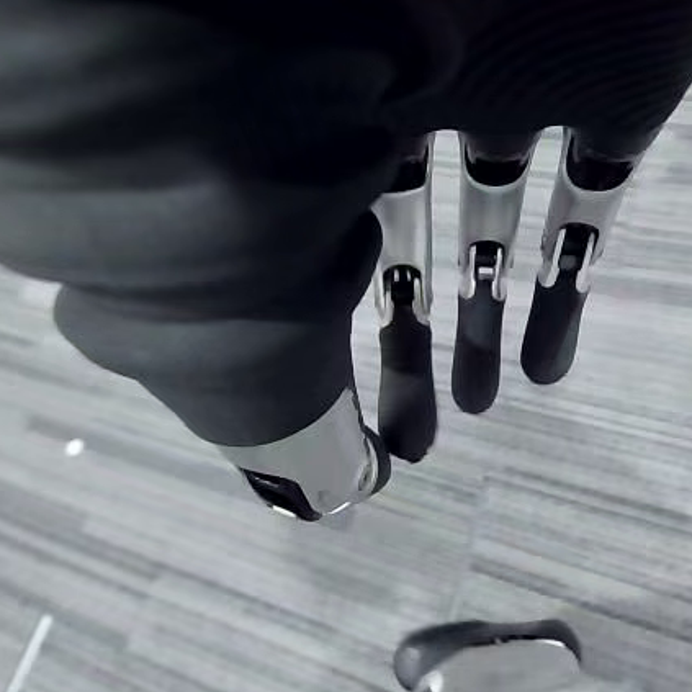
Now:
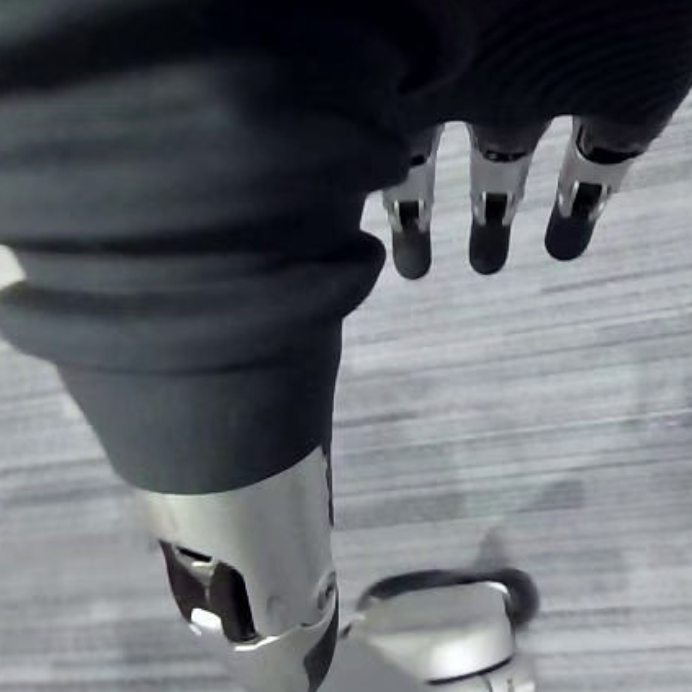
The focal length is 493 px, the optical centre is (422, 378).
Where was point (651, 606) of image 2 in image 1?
[343, 617]
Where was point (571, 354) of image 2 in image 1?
hidden
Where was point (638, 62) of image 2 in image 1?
on the gripper
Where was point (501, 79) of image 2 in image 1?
on the gripper
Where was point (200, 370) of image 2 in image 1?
on the gripper
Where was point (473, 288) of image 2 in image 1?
hidden
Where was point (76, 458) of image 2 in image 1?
[12, 333]
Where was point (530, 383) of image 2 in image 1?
hidden
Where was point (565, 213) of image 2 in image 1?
on the gripper
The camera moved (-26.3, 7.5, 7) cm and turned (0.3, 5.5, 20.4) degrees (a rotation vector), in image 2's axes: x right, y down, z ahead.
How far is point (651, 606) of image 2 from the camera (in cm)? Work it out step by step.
Match in image 1: (343, 617)
Lens distortion: small
With the camera's turn undone = (343, 617) rotated by (-0.3, -5.5, -20.4) degrees = (385, 644)
Shift in x = 385 - 651 = -266 px
Pixels from centre = 385 - 422 = -37 px
Depth = (focal length * move right - pixels from centre * move ahead) / shift = (493 * (-26.3) - (-37) * 7) / (-266) = (-12965.9 - (-259)) / (-266) = -12706.9 / (-266) = 47.8 cm
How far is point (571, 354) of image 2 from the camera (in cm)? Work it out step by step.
Match in image 1: hidden, so can't triangulate
Depth by eye ≈ 56.6 cm
